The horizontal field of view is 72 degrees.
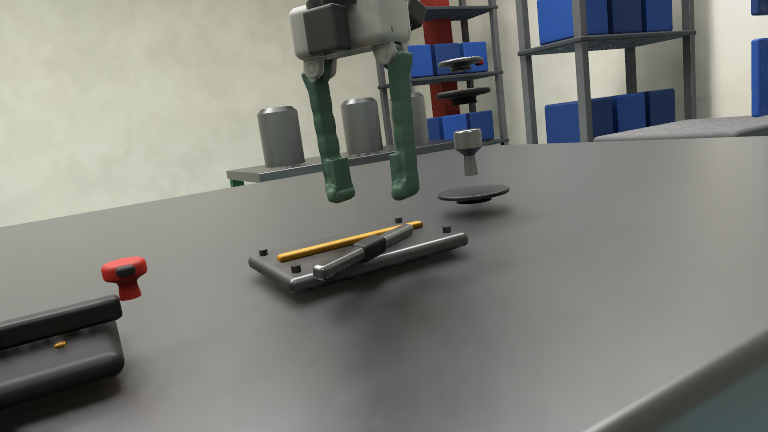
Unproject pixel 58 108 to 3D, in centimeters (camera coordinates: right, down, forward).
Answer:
(-277.8, -91.7, 453.6)

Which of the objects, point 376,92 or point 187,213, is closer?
point 187,213

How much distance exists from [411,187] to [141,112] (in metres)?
5.016

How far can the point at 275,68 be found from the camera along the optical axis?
543.3 centimetres

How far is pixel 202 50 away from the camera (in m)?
5.068

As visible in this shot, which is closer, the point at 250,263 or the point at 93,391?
the point at 93,391

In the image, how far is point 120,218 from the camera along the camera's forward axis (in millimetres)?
1147

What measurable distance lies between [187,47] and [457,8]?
8.310 feet

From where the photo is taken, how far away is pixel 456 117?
181.11 inches

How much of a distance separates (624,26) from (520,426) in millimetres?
3316

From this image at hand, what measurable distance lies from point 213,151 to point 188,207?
167.15 inches

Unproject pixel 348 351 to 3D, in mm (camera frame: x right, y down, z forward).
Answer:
(-22, 83, 324)

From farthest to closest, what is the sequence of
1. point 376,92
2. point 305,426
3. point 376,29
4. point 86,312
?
point 376,92 > point 376,29 > point 86,312 > point 305,426

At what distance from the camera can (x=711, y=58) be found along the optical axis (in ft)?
11.031

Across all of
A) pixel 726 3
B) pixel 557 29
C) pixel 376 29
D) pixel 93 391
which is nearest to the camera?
pixel 93 391

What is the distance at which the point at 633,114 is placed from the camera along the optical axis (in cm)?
314.6

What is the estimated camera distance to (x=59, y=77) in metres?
4.519

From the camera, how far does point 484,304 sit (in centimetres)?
37.2

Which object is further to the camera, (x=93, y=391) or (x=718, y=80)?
(x=718, y=80)

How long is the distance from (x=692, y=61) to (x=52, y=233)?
349.6 cm

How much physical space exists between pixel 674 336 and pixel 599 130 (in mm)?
2973

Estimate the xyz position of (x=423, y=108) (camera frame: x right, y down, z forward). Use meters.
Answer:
(0.287, -0.781, 3.863)

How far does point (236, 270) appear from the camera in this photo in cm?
56.1
